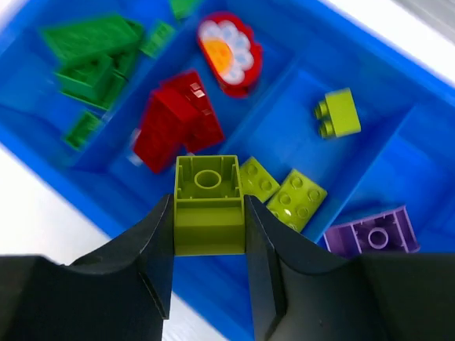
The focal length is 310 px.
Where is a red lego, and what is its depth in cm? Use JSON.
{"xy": [231, 52], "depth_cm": 24.0}
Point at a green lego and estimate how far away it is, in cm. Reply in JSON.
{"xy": [209, 215], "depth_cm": 13.3}
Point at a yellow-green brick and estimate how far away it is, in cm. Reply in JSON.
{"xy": [336, 114], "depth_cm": 22.9}
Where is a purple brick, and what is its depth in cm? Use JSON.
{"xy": [387, 230], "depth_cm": 21.3}
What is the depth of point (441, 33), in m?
0.268
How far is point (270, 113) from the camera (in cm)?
26.4
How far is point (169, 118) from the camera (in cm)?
22.1
